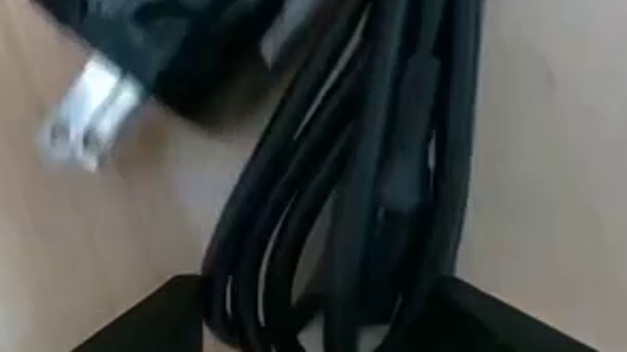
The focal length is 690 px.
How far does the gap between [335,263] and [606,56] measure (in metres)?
0.062

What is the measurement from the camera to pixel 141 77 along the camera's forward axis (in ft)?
0.309

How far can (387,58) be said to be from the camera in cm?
9.9

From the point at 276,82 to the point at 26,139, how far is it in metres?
0.050

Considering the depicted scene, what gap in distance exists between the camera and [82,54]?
12.8cm

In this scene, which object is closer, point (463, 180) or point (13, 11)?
point (463, 180)

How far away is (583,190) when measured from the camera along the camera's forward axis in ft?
0.397

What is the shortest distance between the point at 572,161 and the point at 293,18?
2.14 inches

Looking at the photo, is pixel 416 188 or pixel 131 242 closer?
pixel 416 188

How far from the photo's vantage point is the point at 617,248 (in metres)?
0.120

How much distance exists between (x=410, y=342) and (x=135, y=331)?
0.043 meters

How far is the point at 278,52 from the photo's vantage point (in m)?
0.108

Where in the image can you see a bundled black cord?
[393, 97]

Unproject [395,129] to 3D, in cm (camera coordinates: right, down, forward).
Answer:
(1.1, -0.7, 10.0)

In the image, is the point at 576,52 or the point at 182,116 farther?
the point at 576,52

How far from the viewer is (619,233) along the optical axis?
0.120m

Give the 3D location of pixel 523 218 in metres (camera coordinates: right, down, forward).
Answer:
(0.036, 0.007, 0.121)

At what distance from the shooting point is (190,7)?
9.4 cm
